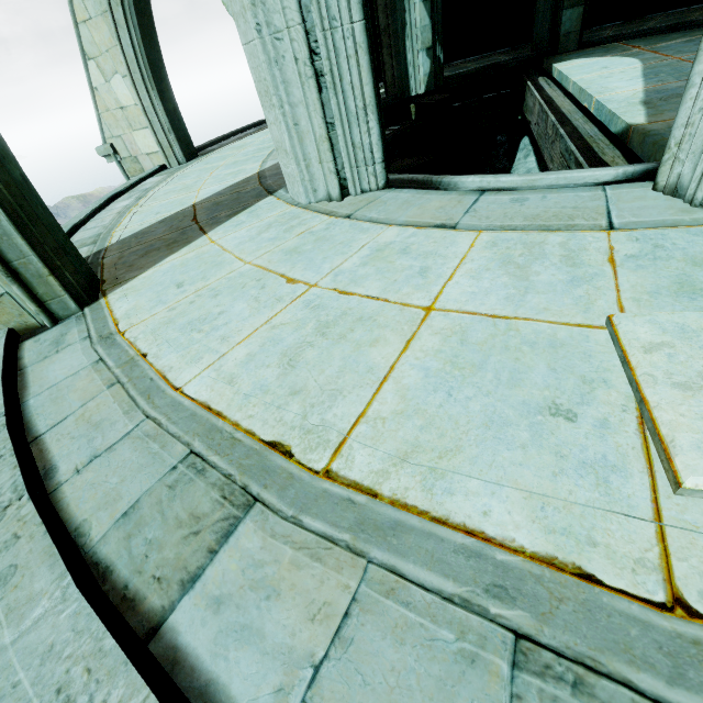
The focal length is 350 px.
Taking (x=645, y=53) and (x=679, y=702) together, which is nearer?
(x=679, y=702)

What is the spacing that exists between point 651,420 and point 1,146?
409cm

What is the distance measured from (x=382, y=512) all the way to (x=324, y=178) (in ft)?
10.5

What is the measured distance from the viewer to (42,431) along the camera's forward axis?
6.10 ft

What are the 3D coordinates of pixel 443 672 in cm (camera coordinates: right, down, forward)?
(22, 78, 85)

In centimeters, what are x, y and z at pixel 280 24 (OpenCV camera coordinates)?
(-56, -257, 277)

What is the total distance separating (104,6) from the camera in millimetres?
5918

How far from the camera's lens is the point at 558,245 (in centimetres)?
211

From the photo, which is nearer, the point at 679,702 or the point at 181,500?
the point at 679,702

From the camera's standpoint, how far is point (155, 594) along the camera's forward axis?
1124 mm

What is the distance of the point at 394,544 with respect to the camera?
1.08m

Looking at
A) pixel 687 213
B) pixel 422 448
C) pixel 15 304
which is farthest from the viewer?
pixel 15 304

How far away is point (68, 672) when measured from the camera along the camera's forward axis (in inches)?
36.7

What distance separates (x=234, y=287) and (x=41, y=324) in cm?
167

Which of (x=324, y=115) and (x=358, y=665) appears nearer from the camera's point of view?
(x=358, y=665)

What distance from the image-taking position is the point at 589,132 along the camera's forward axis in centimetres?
420

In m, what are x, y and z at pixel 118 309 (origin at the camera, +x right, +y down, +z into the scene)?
(-1.85, -0.34, 2.79)

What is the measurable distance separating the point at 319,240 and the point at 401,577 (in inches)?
99.7

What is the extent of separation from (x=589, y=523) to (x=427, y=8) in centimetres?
990

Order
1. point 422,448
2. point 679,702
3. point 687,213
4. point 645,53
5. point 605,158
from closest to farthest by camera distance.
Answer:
1. point 679,702
2. point 422,448
3. point 687,213
4. point 605,158
5. point 645,53

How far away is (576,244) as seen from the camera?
81.9 inches

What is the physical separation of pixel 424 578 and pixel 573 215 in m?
2.40

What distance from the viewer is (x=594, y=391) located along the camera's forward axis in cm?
133
